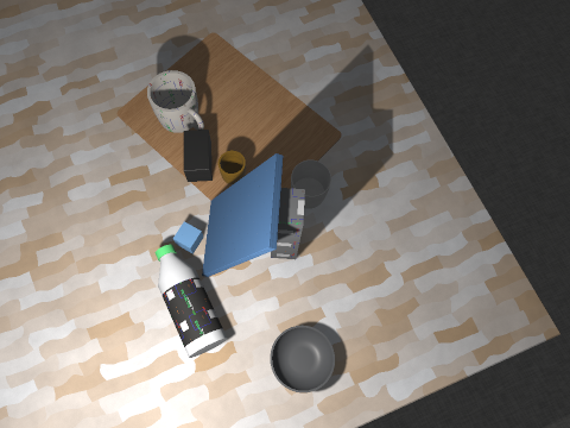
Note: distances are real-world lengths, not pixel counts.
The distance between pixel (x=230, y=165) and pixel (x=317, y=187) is 154 millimetres.
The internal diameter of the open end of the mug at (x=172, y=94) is 70 millimetres.
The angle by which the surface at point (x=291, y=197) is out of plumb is 90°.
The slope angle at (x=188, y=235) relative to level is 1°.
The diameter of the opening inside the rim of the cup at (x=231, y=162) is 39 millimetres.
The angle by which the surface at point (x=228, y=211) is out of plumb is 29°.
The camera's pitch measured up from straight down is 20°.
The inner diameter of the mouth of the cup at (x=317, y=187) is 62 millimetres.
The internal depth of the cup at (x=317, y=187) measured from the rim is 61 millimetres.
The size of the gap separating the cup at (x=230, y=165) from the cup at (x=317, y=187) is 79 millimetres.
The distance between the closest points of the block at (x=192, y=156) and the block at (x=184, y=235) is 82 millimetres.
